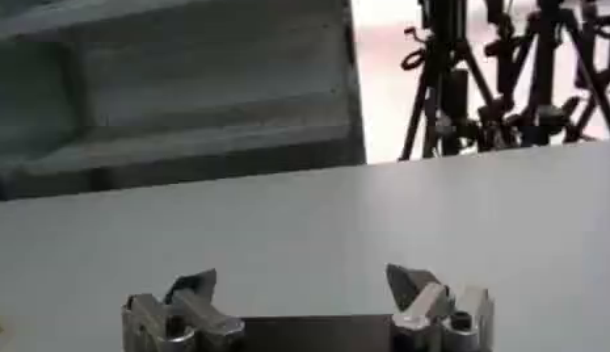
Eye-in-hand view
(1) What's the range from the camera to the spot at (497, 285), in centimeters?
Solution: about 31.7 cm
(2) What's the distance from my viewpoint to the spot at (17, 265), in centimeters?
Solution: about 46.0 cm
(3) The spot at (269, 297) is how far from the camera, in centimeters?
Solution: about 34.3 cm
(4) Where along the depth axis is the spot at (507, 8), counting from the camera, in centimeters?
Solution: about 123.6 cm
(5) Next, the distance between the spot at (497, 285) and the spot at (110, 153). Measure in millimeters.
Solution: about 1081 mm
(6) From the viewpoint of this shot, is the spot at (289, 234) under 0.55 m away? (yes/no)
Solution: yes
